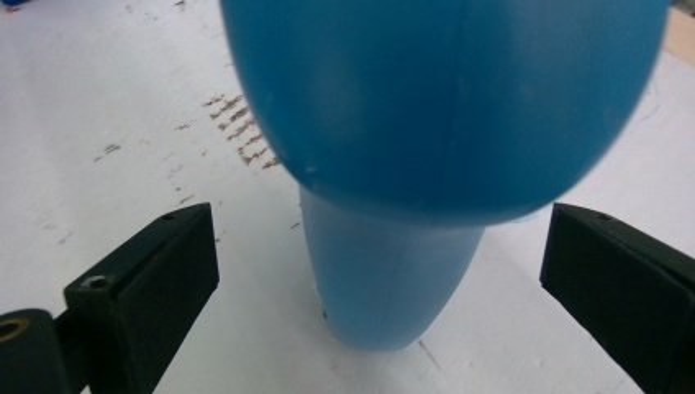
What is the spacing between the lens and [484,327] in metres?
0.16

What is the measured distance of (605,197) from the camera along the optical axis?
19.0cm

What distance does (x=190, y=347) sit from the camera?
159 millimetres

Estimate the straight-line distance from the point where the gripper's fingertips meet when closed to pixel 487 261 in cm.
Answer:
9.1

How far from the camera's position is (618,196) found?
191 mm

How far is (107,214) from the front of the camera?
19.3cm

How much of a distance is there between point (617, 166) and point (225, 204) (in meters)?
0.22

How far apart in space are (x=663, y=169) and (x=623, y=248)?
176 mm

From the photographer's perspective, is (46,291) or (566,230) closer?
(566,230)

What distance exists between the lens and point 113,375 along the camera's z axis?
0.06 metres

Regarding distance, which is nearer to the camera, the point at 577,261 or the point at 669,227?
the point at 577,261

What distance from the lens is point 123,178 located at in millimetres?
204

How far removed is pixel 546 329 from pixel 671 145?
0.14 m

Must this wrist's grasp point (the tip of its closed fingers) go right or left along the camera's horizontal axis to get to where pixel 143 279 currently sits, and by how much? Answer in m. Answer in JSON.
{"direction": "left", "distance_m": 0.046}

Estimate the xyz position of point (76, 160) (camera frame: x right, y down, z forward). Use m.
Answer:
(-0.162, -0.023, 0.212)

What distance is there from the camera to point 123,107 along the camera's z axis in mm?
231

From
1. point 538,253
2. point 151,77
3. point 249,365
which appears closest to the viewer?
point 249,365

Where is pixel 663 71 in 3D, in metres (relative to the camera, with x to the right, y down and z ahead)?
(0.209, -0.083, 0.233)

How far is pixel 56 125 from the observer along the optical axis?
22.5cm

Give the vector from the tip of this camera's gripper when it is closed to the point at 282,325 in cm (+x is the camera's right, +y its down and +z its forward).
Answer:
(-3.8, 5.1, 5.1)

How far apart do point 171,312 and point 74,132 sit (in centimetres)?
21.0

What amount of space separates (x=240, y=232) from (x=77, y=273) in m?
0.08

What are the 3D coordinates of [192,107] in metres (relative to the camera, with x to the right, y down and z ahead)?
(-0.099, -0.058, 0.229)

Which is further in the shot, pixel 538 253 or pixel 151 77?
pixel 151 77

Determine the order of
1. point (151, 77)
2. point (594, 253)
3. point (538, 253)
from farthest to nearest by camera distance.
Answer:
point (151, 77) > point (538, 253) > point (594, 253)

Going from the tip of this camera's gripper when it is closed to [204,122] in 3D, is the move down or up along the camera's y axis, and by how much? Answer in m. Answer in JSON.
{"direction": "up", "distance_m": 0.056}
